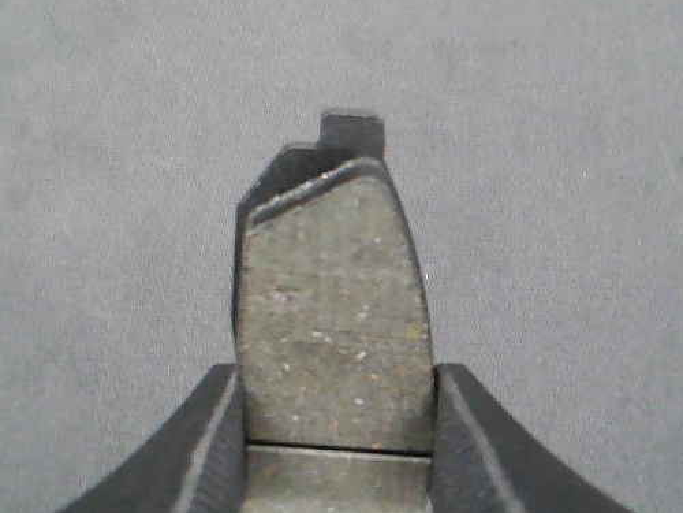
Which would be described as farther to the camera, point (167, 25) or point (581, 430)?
point (167, 25)

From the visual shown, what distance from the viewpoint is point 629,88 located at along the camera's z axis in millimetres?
339

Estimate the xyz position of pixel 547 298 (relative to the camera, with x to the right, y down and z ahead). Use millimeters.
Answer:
(95, 19, 313)

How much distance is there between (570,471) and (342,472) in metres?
0.047

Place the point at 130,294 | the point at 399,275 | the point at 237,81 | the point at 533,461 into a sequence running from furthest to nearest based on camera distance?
the point at 237,81 > the point at 130,294 > the point at 399,275 > the point at 533,461

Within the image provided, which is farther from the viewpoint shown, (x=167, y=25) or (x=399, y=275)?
(x=167, y=25)

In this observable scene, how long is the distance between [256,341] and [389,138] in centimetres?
24.3

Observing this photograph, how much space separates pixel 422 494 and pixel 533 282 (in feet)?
0.679

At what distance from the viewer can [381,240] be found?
0.109 meters

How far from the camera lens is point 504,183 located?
0.330 metres

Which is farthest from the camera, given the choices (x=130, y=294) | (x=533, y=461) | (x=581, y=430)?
(x=130, y=294)

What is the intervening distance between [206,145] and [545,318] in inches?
7.39

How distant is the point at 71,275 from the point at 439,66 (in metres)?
0.215

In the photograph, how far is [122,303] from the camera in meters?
0.329

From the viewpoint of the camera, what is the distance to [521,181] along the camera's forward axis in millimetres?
330

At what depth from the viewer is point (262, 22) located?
0.368 metres

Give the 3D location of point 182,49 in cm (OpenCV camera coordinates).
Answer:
(-8.7, -11.3, 36.7)

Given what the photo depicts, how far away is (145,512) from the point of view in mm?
78

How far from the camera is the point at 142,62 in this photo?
1.203 ft

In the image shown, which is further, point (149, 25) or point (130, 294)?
point (149, 25)

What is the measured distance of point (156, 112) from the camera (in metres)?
0.357

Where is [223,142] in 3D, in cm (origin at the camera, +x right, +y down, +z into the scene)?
(-6.1, -5.9, 34.8)
